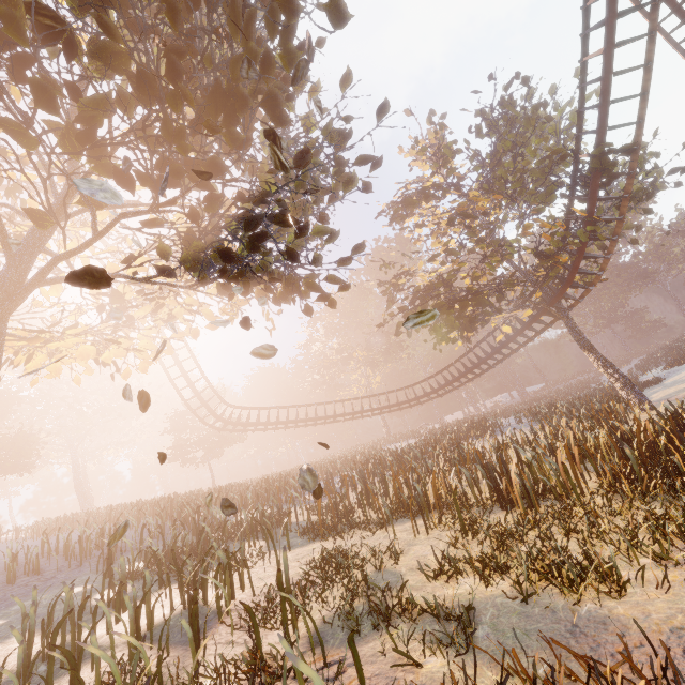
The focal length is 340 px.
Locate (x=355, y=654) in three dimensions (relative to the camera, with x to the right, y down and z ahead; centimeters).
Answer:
(12, 279, 306)

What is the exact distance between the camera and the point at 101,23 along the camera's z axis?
3545 mm

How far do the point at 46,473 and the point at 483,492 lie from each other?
3167 inches

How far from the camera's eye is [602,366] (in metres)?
18.4

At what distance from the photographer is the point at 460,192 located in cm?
1986

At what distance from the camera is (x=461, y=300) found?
17.0 metres

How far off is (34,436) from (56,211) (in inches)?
1295

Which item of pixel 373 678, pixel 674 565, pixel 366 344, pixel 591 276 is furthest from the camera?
pixel 366 344

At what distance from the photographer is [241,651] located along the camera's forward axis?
4.62 m

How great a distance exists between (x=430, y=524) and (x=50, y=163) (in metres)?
9.63

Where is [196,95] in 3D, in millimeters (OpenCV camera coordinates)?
(-2003, -3382, 4695)

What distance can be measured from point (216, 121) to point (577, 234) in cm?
1663

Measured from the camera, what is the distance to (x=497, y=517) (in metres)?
7.25

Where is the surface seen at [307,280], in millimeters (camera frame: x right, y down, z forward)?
(-895, -1583, 8812)

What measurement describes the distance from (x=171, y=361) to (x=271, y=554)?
6086 cm

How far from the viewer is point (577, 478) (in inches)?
296

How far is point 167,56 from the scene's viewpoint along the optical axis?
3.88 metres

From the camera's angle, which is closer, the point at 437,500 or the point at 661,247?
the point at 437,500

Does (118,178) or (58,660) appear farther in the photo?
(58,660)

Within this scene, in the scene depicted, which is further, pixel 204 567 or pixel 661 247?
pixel 661 247

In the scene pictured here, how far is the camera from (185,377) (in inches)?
967

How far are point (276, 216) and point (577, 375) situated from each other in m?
93.2

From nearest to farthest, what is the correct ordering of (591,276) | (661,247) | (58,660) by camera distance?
(58,660) < (591,276) < (661,247)
